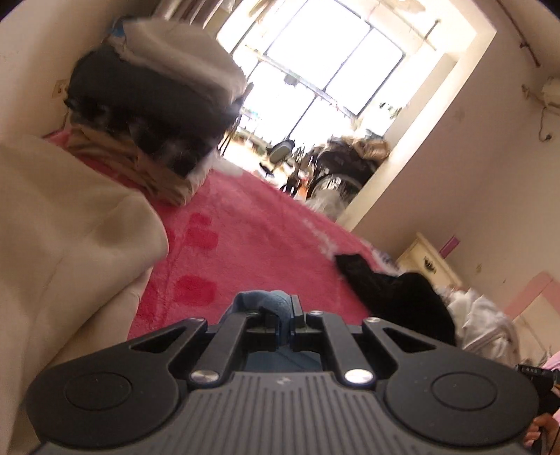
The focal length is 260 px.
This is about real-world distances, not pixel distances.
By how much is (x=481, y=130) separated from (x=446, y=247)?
95.7 centimetres

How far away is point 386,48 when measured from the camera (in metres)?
2.430

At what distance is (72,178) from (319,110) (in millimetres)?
3038

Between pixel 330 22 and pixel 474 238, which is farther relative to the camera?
pixel 330 22

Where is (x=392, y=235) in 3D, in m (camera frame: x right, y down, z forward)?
(0.757, -0.036, 1.701)

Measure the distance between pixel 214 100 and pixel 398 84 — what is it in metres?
3.073

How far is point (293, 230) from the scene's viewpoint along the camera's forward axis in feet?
1.668

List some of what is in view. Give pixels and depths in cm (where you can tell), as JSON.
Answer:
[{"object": "cream cloth", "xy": [70, 227], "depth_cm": 14.1}, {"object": "cream cabinet", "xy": [434, 260], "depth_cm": 135.7}, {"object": "pink blanket", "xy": [252, 227], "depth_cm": 42.4}, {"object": "blue garment", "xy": [269, 302], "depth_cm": 12.0}, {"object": "window", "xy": [329, 59]}, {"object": "black garment", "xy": [395, 297], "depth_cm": 44.8}]

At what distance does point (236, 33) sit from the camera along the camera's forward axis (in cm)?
168.0

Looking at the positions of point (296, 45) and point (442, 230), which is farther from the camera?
point (296, 45)

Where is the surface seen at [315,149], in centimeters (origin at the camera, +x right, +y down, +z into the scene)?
(26.6, -72.5, 200.9)

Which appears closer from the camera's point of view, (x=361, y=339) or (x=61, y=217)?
(x=361, y=339)

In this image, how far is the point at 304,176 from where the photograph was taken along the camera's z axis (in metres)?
2.145

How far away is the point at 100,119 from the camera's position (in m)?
0.269

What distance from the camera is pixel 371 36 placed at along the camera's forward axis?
2.357m

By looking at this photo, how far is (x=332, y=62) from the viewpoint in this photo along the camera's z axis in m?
2.528

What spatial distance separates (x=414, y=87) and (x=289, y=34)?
4.916 feet

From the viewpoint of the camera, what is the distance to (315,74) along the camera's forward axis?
8.526 ft
